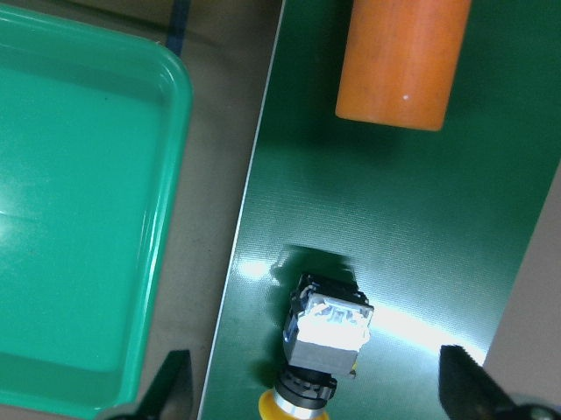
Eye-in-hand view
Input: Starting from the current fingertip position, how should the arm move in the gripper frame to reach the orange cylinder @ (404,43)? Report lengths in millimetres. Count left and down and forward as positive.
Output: [-32, -120, -3]
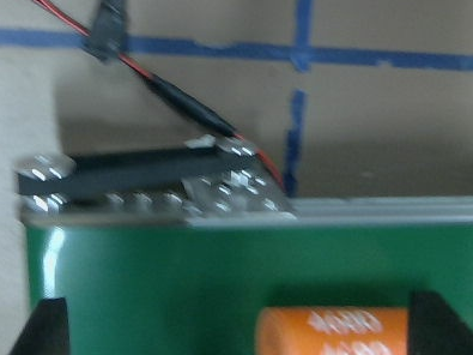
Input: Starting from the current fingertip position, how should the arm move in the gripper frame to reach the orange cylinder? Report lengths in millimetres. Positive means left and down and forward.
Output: [-45, 67, 94]
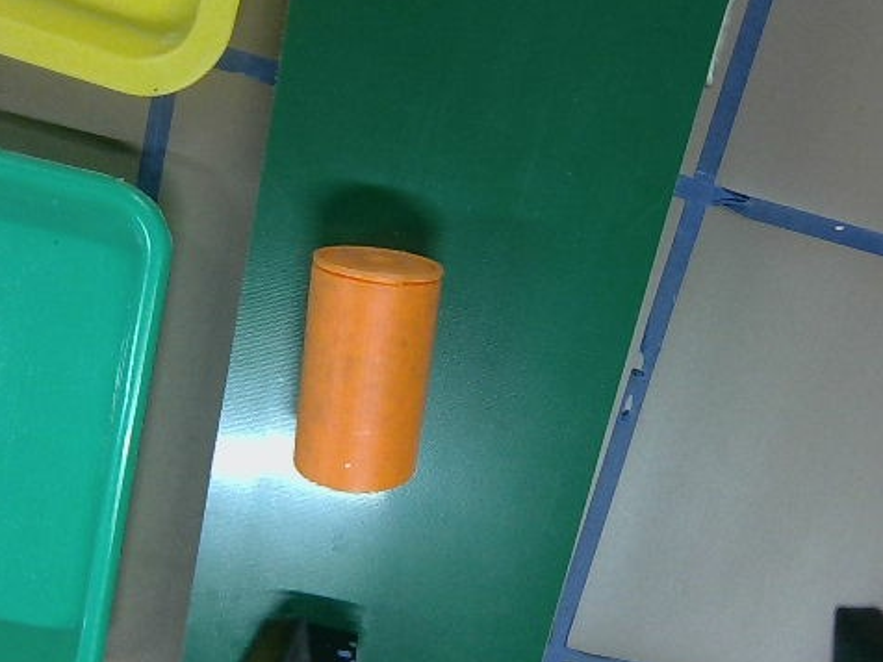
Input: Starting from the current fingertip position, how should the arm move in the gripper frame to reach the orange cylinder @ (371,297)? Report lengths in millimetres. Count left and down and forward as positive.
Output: [56, -55, 133]
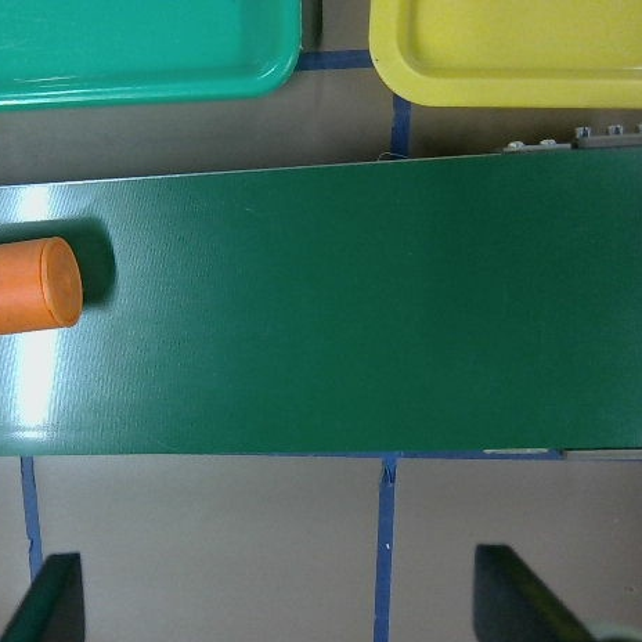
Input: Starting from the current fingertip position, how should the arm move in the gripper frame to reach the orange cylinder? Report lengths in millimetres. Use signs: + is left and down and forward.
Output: [112, -66, 155]
